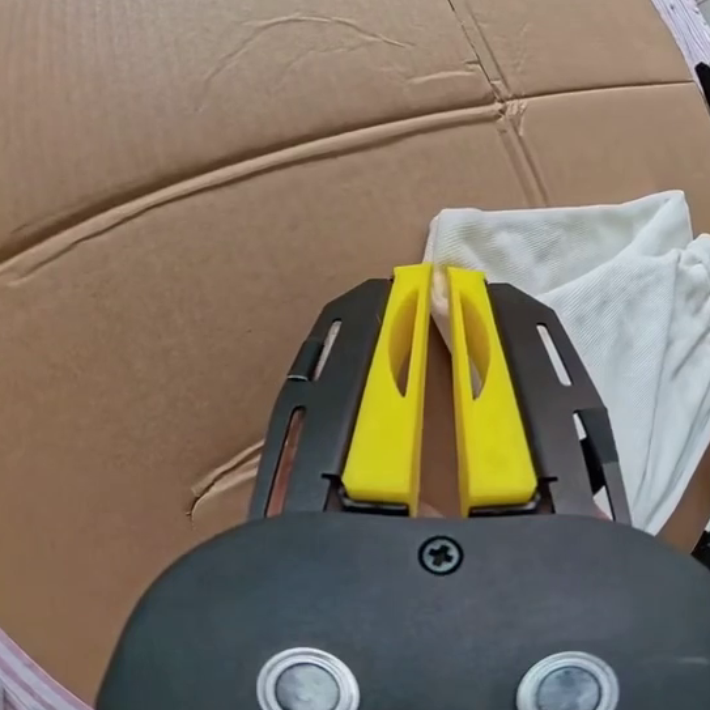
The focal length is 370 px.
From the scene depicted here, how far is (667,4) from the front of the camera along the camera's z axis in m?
0.45

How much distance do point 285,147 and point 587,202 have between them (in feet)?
0.94

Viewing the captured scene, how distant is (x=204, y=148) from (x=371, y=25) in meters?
0.16

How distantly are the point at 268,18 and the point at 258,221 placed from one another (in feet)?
0.47

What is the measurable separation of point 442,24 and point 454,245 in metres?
0.21

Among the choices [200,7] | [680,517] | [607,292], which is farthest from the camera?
[680,517]

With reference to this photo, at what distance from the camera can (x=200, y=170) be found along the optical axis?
18.0 cm

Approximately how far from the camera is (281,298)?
0.671ft

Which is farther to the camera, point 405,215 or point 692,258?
point 692,258

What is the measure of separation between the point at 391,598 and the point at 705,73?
1218mm

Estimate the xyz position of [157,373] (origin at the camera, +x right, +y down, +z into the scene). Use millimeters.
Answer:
(-105, 13, 186)

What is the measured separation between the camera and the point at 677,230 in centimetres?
30.2

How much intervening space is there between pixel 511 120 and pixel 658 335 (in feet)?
0.76

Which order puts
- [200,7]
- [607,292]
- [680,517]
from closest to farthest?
[200,7], [607,292], [680,517]

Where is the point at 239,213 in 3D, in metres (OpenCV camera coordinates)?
(-0.066, -0.074, 0.191)

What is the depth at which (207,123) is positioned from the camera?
0.582ft

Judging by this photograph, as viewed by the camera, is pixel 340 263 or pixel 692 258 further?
pixel 692 258

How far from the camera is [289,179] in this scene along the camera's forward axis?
0.648ft

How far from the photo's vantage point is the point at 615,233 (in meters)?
0.28

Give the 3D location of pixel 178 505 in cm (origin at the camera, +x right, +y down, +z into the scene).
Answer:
(-10.1, 8.7, 19.5)

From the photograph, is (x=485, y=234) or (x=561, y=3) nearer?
(x=485, y=234)

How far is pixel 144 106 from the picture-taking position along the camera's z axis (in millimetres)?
163

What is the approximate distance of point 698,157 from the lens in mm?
419
